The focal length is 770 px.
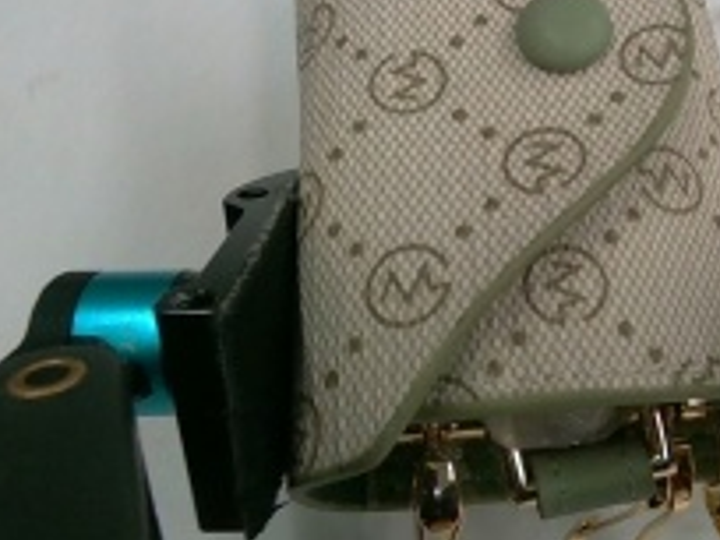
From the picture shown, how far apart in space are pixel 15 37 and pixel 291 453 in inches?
5.14

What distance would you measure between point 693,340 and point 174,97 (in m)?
0.12

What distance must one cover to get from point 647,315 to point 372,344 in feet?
0.10

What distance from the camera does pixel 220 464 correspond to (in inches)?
3.06

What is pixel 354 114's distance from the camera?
0.09m

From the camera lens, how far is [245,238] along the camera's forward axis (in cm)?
8.6

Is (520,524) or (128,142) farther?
(128,142)

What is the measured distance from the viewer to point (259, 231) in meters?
0.09

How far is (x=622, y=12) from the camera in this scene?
8.8cm

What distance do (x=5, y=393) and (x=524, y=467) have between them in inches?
1.92

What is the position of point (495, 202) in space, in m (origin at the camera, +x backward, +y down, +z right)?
(-0.082, -0.007, 0.015)

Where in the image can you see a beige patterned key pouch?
(520, 178)

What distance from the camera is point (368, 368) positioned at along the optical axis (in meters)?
0.08

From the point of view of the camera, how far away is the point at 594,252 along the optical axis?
8.0 centimetres

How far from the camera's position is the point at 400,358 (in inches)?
3.11

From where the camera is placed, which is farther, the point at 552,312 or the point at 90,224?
the point at 90,224

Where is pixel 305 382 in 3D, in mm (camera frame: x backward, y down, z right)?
(-85, 12, -6)

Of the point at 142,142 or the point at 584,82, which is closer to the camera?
the point at 584,82
